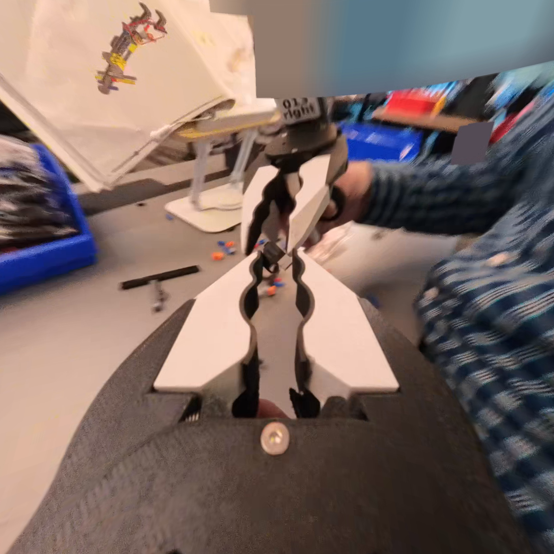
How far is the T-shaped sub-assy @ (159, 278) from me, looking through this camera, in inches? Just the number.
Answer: 12.7
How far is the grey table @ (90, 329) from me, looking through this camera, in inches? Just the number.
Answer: 10.2
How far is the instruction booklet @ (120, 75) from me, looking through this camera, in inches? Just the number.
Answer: 10.8
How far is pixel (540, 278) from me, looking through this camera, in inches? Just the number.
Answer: 5.7
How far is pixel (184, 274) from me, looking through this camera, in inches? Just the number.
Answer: 13.3
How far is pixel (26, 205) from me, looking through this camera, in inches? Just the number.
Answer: 11.2
